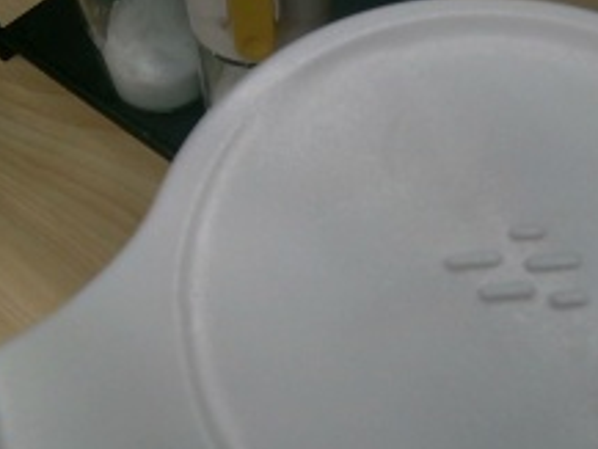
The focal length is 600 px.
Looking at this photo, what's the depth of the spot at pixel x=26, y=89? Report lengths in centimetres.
Maybe 36.9 centimetres.
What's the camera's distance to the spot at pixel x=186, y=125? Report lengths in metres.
Somewhere near 0.336 metres.
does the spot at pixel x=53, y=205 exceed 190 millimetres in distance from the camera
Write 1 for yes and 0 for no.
1
